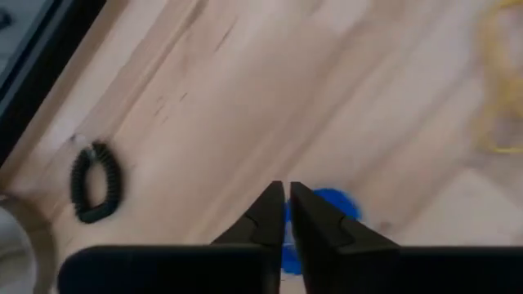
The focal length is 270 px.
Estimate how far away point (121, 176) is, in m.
0.185
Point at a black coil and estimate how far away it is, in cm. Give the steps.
Location: (90, 215)
Endpoints: (96, 142), (96, 220)
Size in the image = 220 − 142 = 78 px
True size ≈ 5.5 cm
Distance = focal length × true size / size in the image = 270 × 5.5 / 78 = 19.0 cm
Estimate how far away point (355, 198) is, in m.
0.153
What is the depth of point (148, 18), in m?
0.183
